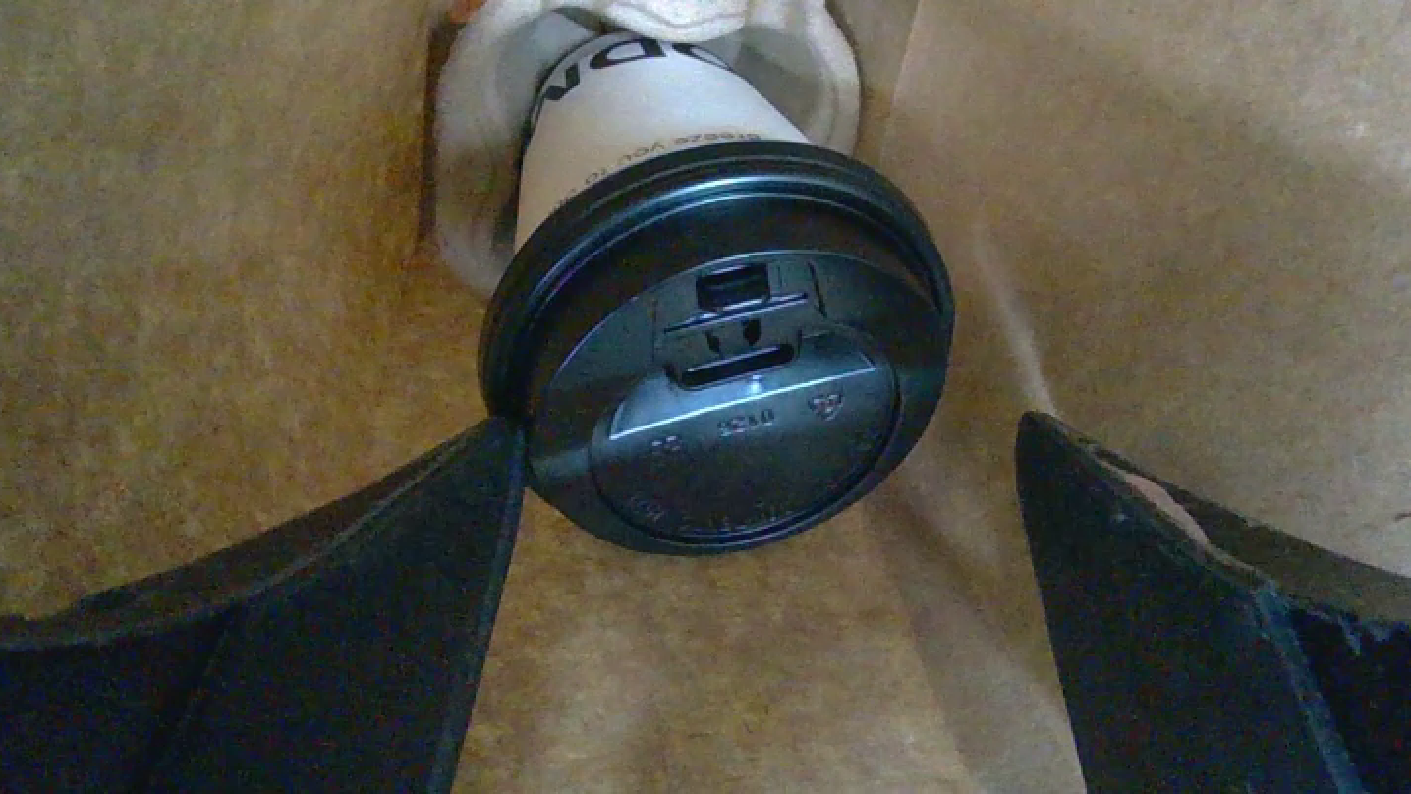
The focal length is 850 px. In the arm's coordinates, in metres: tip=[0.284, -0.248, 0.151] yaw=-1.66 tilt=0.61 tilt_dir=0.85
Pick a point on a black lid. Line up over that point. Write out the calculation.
Black lid: at (714, 337)
Where the gripper would land: (766, 430)
Gap right in the picture ≈ -0.006 m
Gap up in the picture ≈ 0.021 m
Picture right, in the arm's axes = (cos(yaw), sin(yaw)) = (cos(-1.66), sin(-1.66)) = (-0.089, -0.996)
Picture up, in the arm's axes = (-sin(yaw), cos(yaw)) = (0.996, -0.089)
Move = gap right * picture right + gap up * picture up = -0.006 * (-0.089, -0.996) + 0.021 * (0.996, -0.089) = (0.021, 0.004) m
Goal = tip + move = (0.284, -0.248) + (0.021, 0.004) = (0.305, -0.244) m
Length of the move = sqrt(0.021^2 + 0.004^2) = 0.021 m
Lined up before moving (within 0.02 m)? 0.021 >= 0.02, so no
